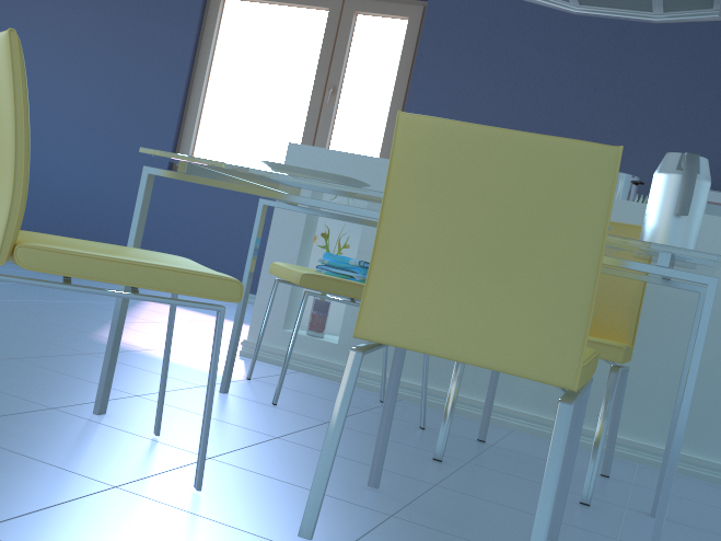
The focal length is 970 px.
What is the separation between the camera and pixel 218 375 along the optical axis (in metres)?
2.99

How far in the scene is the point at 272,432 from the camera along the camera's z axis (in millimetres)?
2329

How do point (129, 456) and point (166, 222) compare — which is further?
point (166, 222)

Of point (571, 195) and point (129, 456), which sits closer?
point (571, 195)

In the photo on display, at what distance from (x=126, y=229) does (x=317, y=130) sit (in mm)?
1428

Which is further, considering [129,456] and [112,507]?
[129,456]

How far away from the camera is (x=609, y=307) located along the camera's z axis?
8.79ft

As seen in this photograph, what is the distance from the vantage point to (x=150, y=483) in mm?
1670

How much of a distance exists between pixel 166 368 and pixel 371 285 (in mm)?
613

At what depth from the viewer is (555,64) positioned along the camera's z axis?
5436mm

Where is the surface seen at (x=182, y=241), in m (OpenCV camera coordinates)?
(-1.13, -0.18, 6.09)

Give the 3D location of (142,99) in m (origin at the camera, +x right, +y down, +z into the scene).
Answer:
(-1.42, -1.11, 6.22)

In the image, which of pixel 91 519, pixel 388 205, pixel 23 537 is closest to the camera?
pixel 23 537

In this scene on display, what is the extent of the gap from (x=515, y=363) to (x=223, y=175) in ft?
3.20

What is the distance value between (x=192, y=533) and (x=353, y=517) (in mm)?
384

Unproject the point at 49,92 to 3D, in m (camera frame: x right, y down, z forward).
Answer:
(-2.11, -1.21, 6.45)

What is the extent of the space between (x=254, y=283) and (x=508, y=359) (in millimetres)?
4512

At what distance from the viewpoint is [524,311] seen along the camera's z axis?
150 centimetres

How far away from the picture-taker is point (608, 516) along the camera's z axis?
7.34 ft

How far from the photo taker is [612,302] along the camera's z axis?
2680 millimetres

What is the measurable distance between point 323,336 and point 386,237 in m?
1.95

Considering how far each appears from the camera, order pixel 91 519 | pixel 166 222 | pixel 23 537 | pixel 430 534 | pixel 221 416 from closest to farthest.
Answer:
pixel 23 537 < pixel 91 519 < pixel 430 534 < pixel 221 416 < pixel 166 222

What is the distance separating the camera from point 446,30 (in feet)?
18.5
